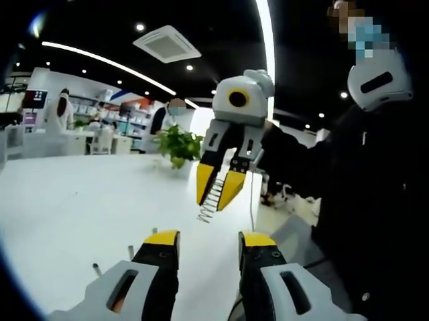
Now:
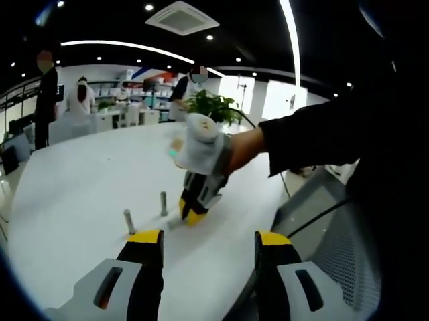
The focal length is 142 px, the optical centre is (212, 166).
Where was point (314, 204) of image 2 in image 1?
[286, 251]
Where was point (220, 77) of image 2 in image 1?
[194, 109]
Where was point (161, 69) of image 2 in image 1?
[139, 95]
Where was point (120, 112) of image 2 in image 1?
[94, 134]
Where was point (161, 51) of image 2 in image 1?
[142, 76]
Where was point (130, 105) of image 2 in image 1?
[104, 128]
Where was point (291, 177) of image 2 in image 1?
[262, 209]
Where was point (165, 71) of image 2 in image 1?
[143, 97]
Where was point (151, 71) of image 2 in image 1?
[130, 95]
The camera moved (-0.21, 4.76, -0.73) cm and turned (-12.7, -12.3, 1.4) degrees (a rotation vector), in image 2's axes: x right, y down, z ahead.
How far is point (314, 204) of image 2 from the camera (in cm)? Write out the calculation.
Match in image 1: (286, 251)
Lens distortion: too large to triangulate
Depth ≈ 23.7 cm
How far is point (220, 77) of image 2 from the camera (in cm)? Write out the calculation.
Match in image 1: (194, 109)
Lens distortion: too large to triangulate
Depth ≈ 477.5 cm
